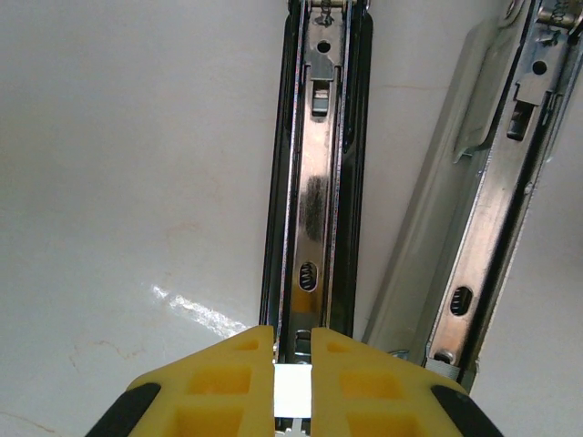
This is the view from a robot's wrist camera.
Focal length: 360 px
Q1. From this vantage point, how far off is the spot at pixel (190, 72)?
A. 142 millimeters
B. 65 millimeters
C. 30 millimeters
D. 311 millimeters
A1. A. 142 millimeters

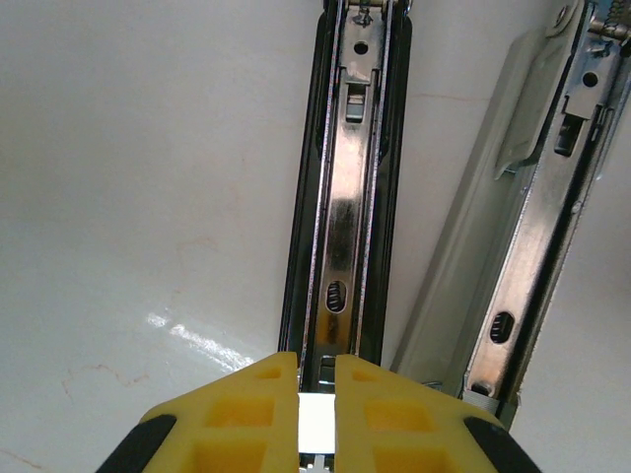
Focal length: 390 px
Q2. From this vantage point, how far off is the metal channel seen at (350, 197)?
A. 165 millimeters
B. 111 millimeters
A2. B. 111 millimeters

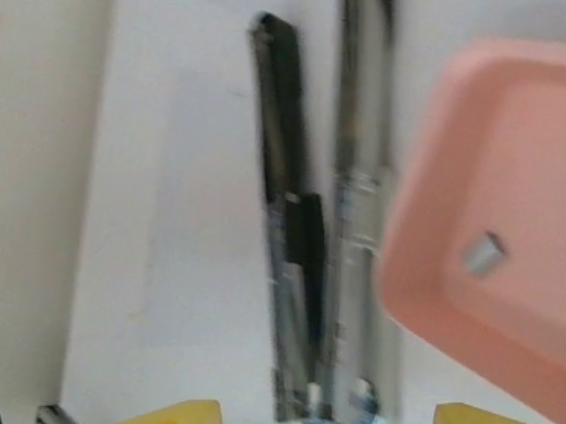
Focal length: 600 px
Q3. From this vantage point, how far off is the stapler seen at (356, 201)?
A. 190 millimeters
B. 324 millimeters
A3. B. 324 millimeters

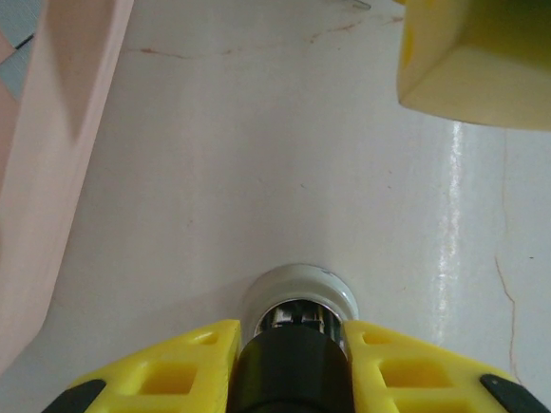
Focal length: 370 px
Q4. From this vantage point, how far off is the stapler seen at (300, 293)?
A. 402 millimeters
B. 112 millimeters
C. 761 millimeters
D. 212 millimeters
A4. B. 112 millimeters

